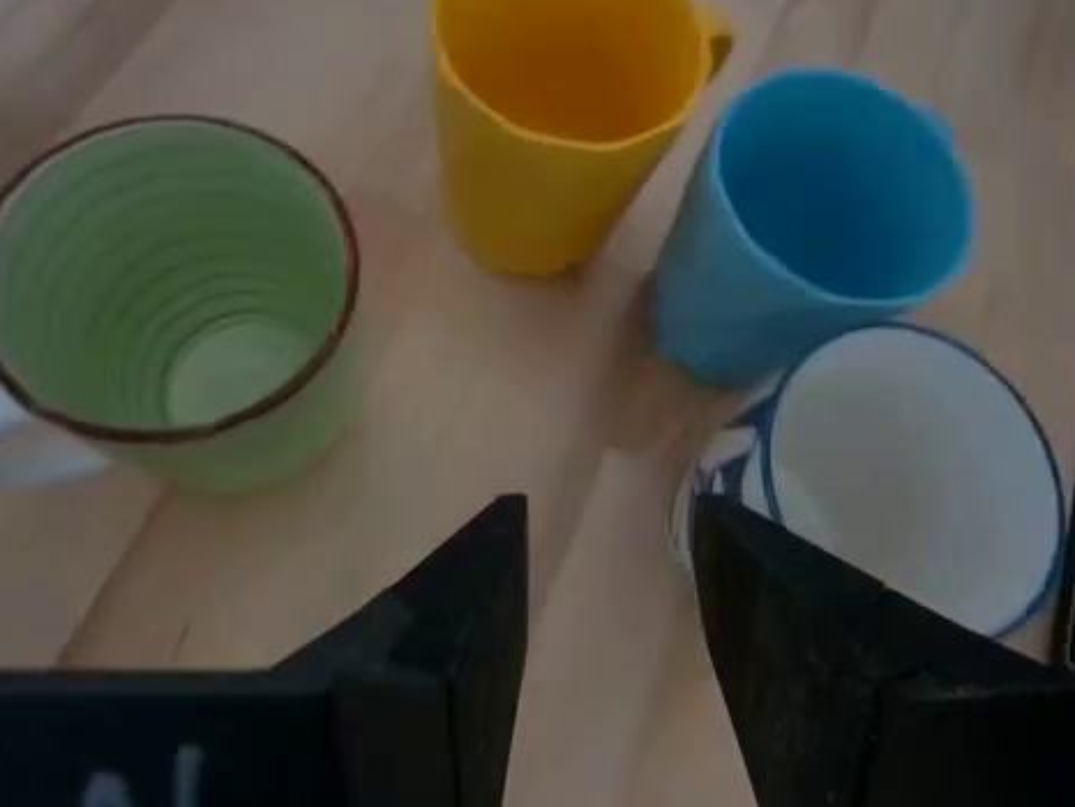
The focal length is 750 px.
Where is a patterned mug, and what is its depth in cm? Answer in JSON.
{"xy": [893, 478], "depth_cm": 21.1}
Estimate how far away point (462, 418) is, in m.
0.287
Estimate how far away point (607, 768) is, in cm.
25.7
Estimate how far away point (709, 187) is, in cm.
22.7
